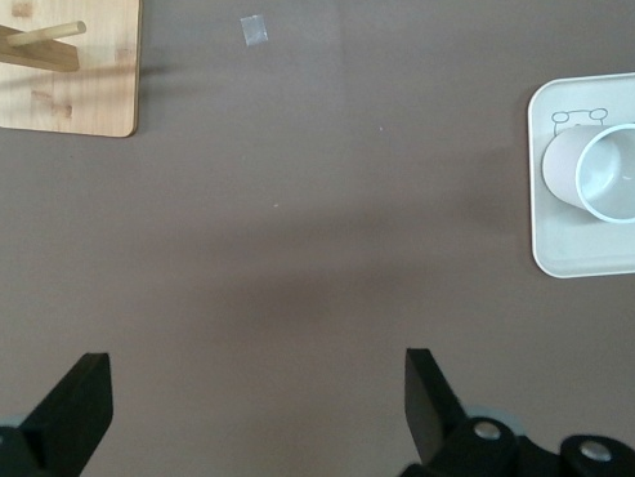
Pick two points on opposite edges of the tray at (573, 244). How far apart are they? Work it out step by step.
Real span ≈ 21.9 cm
Opposite edges: (613, 75), (620, 272)
Span in pixels = √((620 - 613)² + (272 - 75)²) = 197 px
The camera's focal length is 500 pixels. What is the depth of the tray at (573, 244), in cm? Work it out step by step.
Depth = focal length · real span / span in pixels = 500 · 21.9 / 197 = 55.6 cm
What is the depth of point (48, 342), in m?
0.59
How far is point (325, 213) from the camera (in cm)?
56.2
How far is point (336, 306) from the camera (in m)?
0.57
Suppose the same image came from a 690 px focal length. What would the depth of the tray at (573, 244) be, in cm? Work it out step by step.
Depth = focal length · real span / span in pixels = 690 · 21.9 / 197 = 76.7 cm
